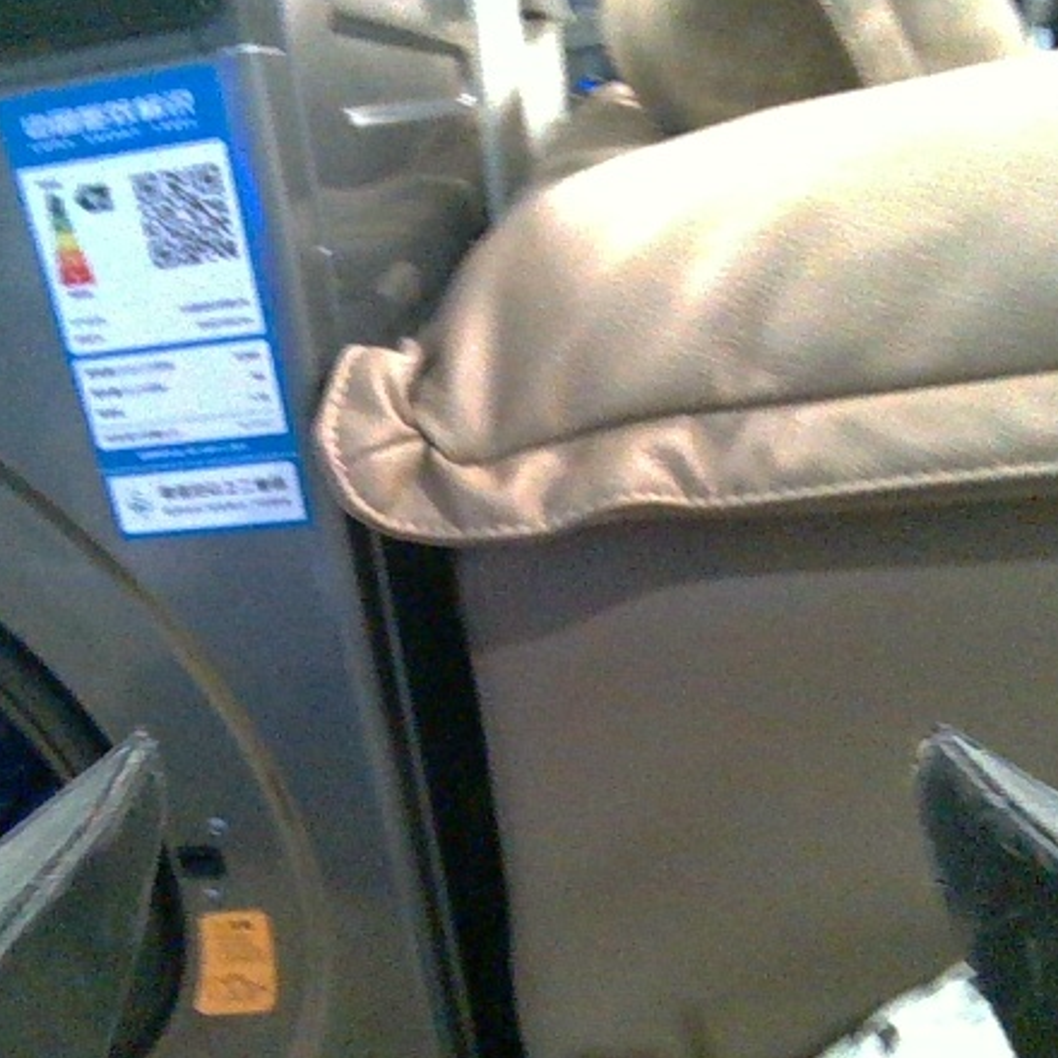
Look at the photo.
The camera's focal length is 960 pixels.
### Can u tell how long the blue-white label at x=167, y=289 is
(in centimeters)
It measures roughly 13.0 centimeters.

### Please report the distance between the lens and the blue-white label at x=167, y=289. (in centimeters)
Approximately 26.9 centimeters.

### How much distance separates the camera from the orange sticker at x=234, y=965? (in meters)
Approximately 0.403 meters.

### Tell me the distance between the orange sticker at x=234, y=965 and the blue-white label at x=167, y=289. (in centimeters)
They're about 28.4 centimeters apart.

